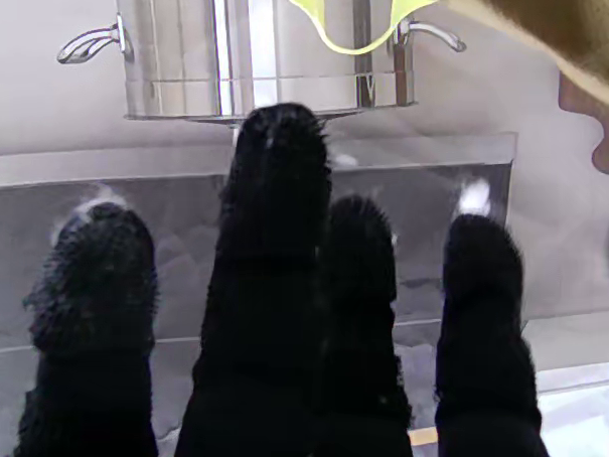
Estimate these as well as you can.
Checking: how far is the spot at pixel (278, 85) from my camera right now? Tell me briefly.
Its depth is about 21.2 in.
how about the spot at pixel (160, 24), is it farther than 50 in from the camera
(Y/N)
N
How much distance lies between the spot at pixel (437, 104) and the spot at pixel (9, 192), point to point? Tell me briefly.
About 16.7 in, straight-line.
